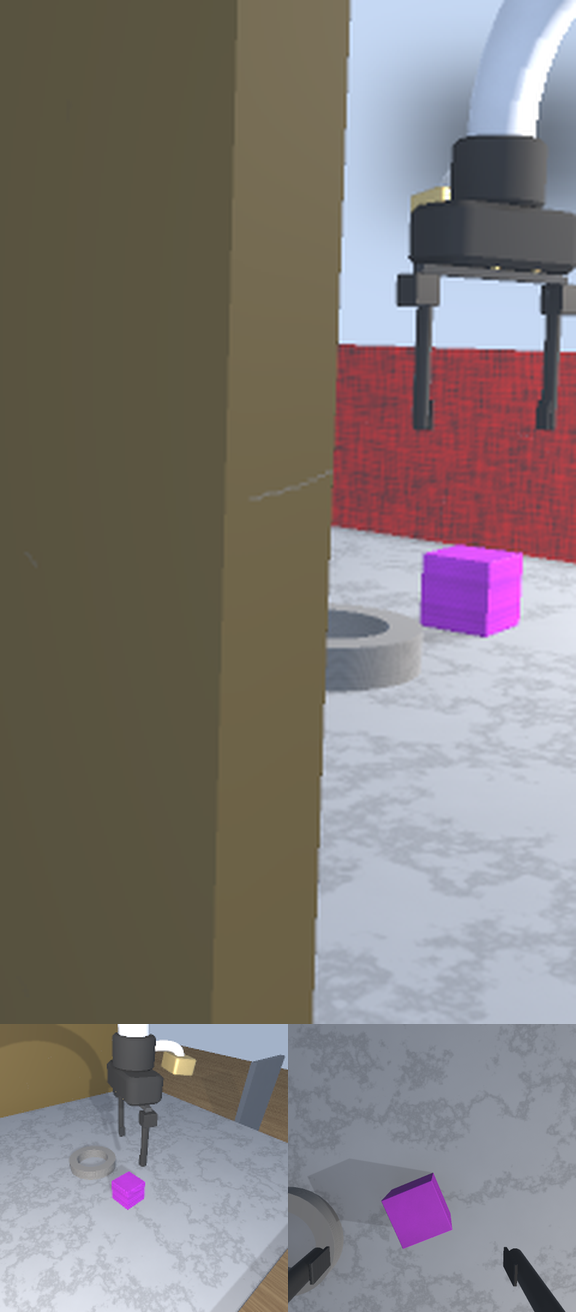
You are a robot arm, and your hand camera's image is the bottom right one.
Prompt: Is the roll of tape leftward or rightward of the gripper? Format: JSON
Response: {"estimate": "left"}

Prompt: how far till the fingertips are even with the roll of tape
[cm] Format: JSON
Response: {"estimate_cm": 10.7}

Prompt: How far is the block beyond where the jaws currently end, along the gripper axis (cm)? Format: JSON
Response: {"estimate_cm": 8.2}

